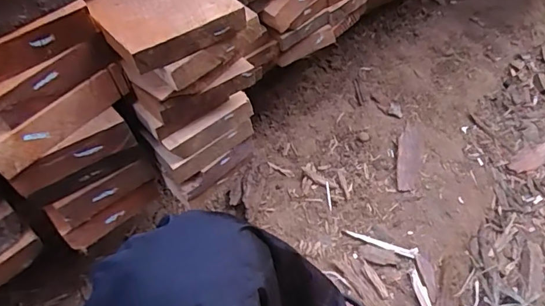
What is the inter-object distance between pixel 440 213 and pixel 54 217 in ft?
2.176

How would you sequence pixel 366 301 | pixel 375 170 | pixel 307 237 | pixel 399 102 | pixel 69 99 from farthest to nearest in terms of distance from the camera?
pixel 399 102 > pixel 375 170 > pixel 307 237 > pixel 366 301 > pixel 69 99

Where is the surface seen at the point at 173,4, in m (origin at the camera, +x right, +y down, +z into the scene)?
(-0.101, -0.156, 0.472)

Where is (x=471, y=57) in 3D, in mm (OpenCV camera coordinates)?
(535, -256, 1141)

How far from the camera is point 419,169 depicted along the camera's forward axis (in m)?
0.932

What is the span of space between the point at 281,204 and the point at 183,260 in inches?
22.15

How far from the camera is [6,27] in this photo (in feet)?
1.331

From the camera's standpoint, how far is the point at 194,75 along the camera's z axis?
1.565ft

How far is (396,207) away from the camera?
2.883 feet

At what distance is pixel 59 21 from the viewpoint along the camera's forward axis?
43.5 cm

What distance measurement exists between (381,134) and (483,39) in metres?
0.485

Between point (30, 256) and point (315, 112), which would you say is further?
point (315, 112)

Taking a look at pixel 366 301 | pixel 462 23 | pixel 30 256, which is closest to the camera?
pixel 30 256

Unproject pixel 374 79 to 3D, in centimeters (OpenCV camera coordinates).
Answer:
(24.9, -17.9, 106.2)

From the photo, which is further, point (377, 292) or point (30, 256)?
point (377, 292)

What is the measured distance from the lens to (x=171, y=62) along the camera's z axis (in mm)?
462

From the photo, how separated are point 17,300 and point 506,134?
3.372 feet

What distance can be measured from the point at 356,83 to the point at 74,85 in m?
0.703

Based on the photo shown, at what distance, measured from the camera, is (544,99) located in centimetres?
110.2

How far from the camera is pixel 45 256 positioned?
768 millimetres

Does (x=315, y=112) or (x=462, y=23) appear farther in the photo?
(x=462, y=23)

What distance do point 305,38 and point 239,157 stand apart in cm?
27.4

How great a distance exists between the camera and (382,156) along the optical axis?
3.129 feet
